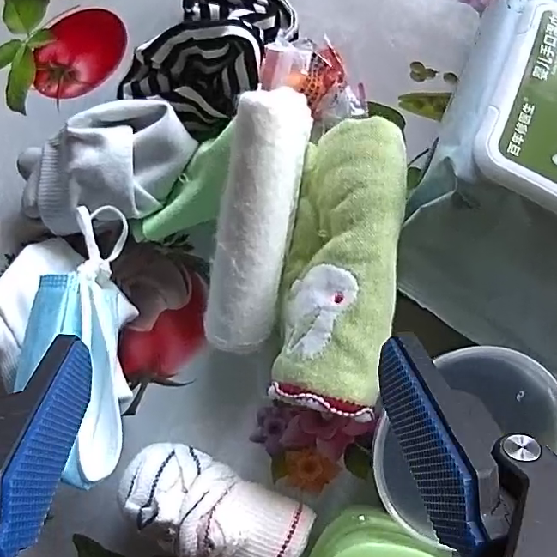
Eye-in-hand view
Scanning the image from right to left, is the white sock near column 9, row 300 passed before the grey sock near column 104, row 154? no
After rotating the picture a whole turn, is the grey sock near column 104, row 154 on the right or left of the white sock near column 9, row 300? right
